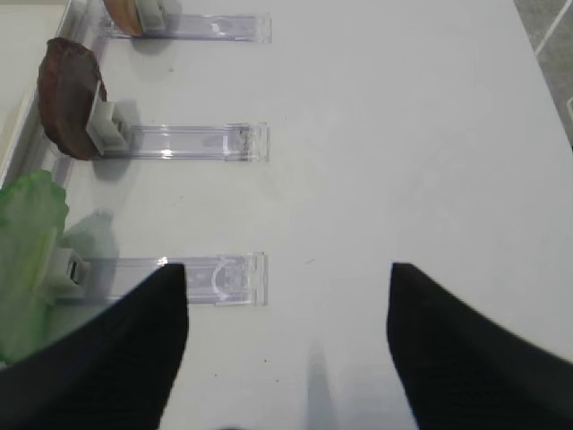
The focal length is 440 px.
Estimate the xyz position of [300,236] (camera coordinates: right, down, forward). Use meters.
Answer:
(0.009, 0.028, 0.343)

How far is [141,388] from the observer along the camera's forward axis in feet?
0.288

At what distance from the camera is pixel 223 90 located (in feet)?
1.364

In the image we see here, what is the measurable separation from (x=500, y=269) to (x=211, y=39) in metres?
0.343

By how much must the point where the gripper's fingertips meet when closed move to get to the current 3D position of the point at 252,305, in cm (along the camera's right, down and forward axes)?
(-2.6, 5.0, 19.3)

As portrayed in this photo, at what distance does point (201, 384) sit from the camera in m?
0.289

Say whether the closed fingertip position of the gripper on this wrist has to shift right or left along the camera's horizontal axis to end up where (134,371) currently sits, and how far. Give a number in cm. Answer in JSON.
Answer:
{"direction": "left", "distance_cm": 2.9}

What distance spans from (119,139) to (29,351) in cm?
17.2

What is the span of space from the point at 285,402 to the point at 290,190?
0.525 feet

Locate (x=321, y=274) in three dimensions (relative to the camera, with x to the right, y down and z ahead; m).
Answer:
(0.025, 0.055, 0.328)

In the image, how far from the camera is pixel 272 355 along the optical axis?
299 millimetres

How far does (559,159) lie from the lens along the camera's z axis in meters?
0.385

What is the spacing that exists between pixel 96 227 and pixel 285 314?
6.40 inches

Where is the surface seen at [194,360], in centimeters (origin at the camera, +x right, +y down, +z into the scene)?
(-6.4, 10.8, 29.6)

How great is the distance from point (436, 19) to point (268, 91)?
20.9 cm

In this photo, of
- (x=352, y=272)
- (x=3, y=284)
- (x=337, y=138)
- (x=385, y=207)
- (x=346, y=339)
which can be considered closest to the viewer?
(x=3, y=284)

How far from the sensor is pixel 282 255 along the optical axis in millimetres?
334

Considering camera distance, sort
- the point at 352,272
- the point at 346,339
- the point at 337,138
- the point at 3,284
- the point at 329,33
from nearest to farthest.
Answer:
the point at 3,284 < the point at 346,339 < the point at 352,272 < the point at 337,138 < the point at 329,33

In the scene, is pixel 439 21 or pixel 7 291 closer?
pixel 7 291

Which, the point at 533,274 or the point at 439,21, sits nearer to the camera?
the point at 533,274

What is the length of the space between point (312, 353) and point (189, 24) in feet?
1.153

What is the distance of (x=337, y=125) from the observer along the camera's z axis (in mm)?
398

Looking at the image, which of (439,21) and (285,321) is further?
(439,21)

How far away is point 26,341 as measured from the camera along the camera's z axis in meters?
0.264

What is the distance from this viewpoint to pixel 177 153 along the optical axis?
0.379 meters

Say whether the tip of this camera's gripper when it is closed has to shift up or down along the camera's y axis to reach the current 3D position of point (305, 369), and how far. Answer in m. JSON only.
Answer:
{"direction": "down", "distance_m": 0.088}

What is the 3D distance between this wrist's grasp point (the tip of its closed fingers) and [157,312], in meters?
0.039
